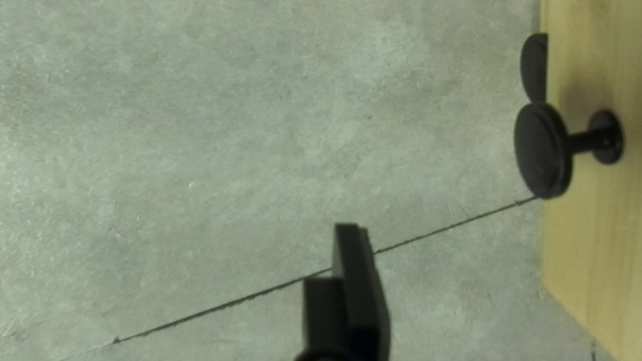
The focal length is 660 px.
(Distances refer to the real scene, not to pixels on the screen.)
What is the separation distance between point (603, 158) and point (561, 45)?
0.141ft

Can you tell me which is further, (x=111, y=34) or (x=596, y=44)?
(x=111, y=34)

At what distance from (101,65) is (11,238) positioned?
9.7 cm

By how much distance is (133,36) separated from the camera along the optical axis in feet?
0.949

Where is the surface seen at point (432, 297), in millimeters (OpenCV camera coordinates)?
(63, 67, 376)

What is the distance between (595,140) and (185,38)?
175 mm

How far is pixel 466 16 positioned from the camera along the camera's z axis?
12.61 inches

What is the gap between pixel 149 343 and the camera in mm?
347

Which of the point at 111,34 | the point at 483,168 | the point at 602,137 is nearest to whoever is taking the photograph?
the point at 602,137

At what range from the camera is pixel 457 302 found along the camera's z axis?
1.254 feet

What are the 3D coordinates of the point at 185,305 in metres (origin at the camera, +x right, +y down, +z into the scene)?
(-0.072, 0.066, 0.343)

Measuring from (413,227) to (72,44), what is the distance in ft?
0.632

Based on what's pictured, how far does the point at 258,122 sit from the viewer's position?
1.036 feet

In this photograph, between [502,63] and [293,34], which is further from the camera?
[502,63]

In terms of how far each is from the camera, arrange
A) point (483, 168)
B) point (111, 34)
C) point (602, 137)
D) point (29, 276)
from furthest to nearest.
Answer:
point (483, 168) > point (29, 276) > point (111, 34) > point (602, 137)

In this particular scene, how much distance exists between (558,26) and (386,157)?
0.121 m

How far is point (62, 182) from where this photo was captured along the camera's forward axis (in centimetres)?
30.5

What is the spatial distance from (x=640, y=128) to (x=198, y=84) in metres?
0.183

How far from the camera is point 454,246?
366 mm

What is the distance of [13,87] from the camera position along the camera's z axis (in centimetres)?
28.5

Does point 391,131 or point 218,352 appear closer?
point 391,131

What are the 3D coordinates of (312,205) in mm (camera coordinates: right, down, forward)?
(-5, 13, 338)

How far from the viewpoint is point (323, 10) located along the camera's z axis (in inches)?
11.96
